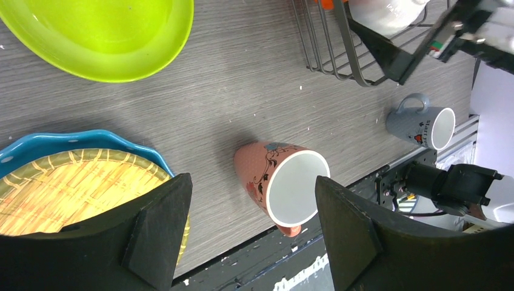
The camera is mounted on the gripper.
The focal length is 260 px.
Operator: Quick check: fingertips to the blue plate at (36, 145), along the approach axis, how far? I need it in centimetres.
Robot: Around 5.5 centimetres
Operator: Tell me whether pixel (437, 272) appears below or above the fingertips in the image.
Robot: Below
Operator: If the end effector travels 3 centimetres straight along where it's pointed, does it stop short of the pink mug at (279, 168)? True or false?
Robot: True
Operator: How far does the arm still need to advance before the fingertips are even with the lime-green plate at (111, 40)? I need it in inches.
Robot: Around 5.6 inches
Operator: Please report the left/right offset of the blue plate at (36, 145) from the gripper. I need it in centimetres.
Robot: Left: 17.7 centimetres
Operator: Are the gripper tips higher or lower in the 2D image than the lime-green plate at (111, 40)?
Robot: Lower
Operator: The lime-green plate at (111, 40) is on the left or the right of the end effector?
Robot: Left
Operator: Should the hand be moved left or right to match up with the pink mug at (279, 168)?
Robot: Right
